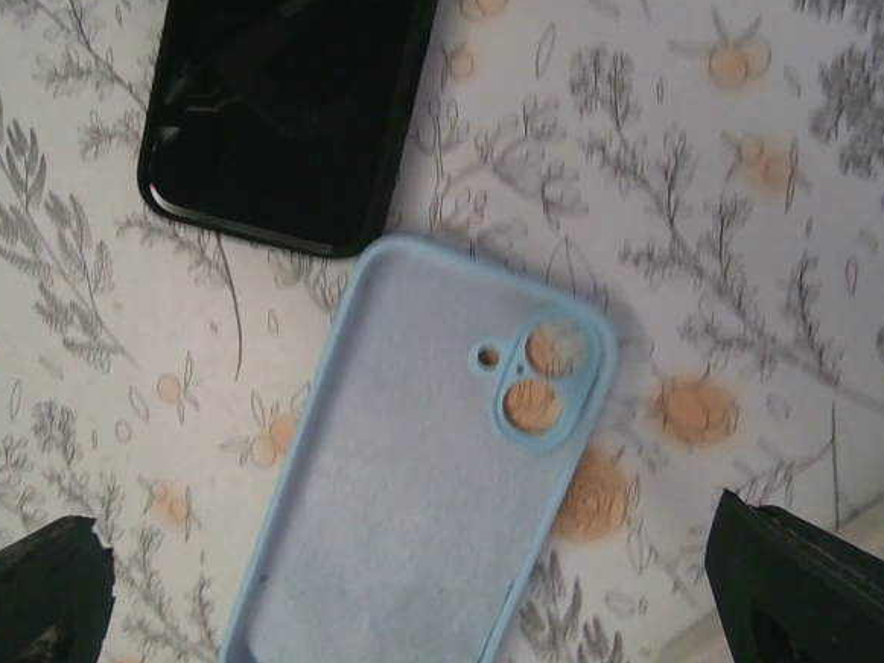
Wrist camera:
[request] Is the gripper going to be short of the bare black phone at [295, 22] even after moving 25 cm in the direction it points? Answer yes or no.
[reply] no
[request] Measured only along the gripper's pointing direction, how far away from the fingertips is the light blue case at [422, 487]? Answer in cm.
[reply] 8.3
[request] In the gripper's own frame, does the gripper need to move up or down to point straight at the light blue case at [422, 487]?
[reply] down
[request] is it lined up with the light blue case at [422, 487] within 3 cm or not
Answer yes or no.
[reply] no
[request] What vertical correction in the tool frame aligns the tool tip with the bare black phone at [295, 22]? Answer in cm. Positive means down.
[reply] -6.8
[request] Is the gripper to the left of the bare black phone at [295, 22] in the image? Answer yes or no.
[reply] no
